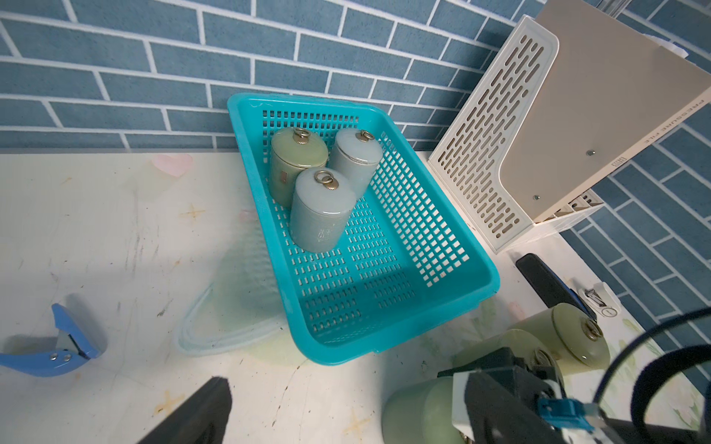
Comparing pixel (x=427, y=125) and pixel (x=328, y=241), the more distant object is pixel (x=427, y=125).
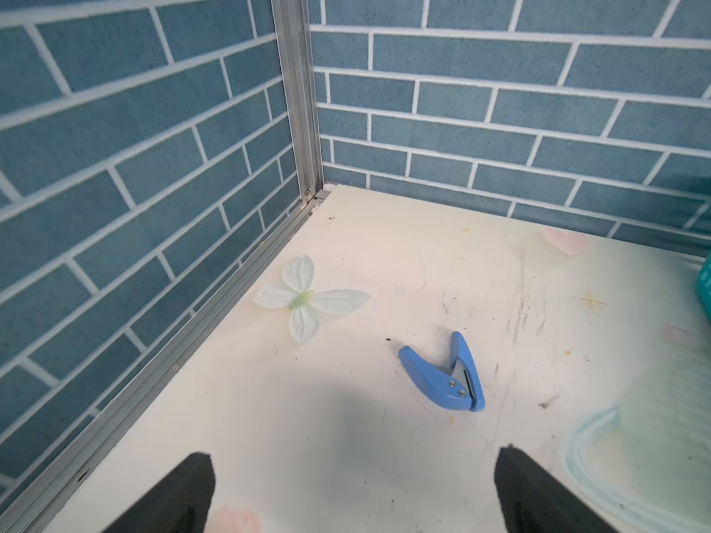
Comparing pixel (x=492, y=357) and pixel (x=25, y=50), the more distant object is pixel (x=492, y=357).
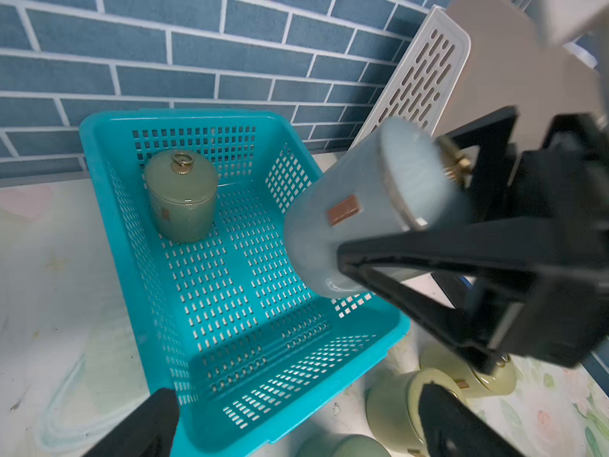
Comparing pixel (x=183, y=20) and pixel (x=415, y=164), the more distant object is pixel (x=183, y=20).
